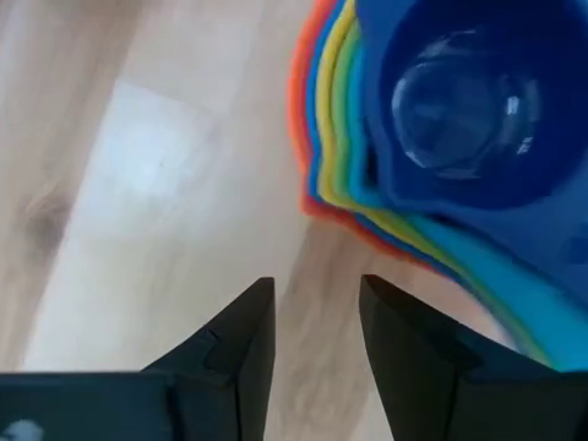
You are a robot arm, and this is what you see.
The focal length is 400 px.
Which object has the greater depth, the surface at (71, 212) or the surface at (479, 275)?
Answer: It would be the surface at (71, 212).
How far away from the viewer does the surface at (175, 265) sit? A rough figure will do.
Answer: The depth is 6 inches.
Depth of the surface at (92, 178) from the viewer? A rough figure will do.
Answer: That's 6 inches.
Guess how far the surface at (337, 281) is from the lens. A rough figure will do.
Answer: It's roughly 6 inches from the lens.
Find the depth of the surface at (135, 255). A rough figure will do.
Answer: Roughly 6 inches from the viewpoint.
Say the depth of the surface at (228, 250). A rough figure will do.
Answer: Maybe 6 inches.
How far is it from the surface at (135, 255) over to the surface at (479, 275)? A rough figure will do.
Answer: Roughly 5 inches in a straight line.
